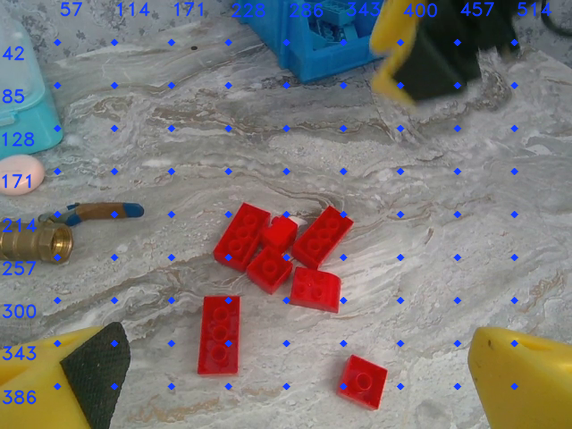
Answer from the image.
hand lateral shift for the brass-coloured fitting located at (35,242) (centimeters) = 23 left
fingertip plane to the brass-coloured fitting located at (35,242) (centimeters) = 20
